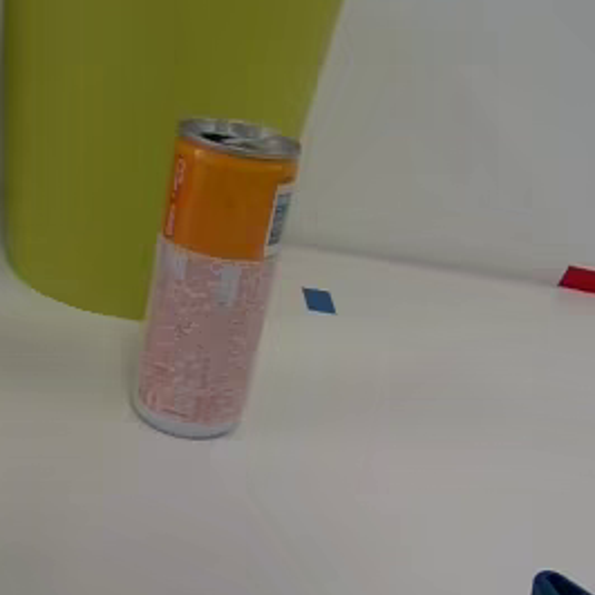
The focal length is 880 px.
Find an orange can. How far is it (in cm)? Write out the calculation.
Position in the image: (213, 278)
Edge pixels: (184, 438), (242, 123)
Apparent span = √((242 - 184)² + (438 - 123)²) = 320 px
Physical span ≈ 14.0 cm
Distance from the camera = focal length · physical span / apparent span = 880 · 14.0 / 320 = 38.5 cm
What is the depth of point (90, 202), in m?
0.465
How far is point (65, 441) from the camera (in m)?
0.376
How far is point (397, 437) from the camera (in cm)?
43.3
